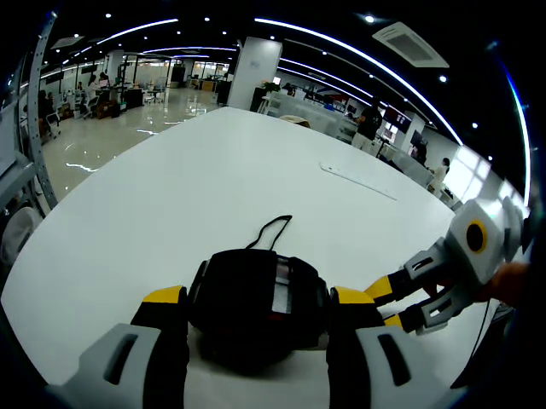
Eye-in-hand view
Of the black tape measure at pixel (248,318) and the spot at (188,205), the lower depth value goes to the black tape measure at pixel (248,318).
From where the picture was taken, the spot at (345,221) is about 11.7 inches away.
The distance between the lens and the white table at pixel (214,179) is 11.3 inches.
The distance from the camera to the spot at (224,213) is 9.1 inches.
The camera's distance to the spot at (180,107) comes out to 142.1 inches.
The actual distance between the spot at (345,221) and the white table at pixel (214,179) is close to 9.3 inches.
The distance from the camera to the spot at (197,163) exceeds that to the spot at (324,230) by 2.0 inches.
